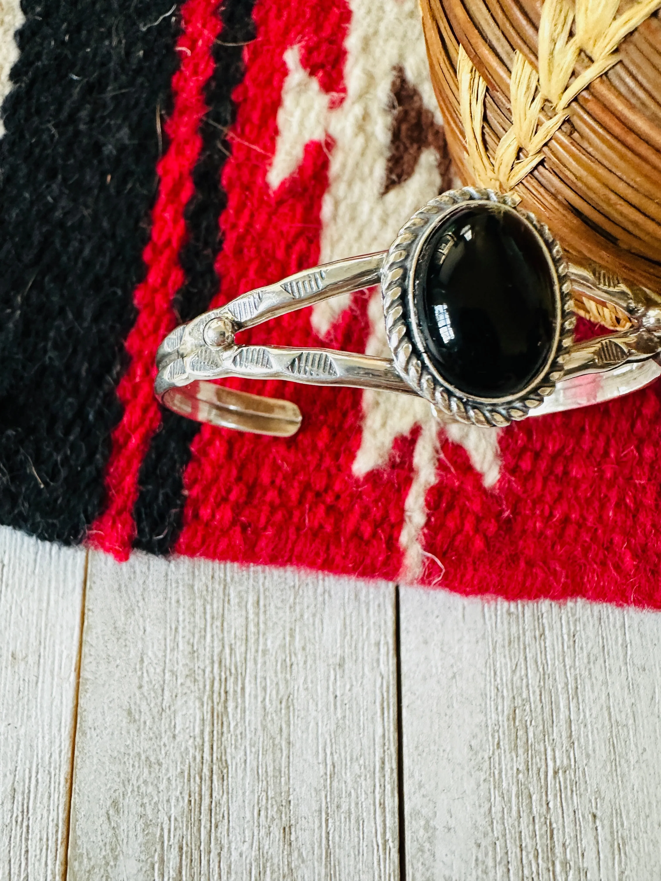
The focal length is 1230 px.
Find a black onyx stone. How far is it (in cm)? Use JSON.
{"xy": [486, 300], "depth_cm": 11.0}
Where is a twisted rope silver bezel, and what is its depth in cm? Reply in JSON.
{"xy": [407, 319], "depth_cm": 11.3}
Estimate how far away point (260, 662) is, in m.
0.141
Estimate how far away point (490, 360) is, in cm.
11.1
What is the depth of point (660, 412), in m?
0.145
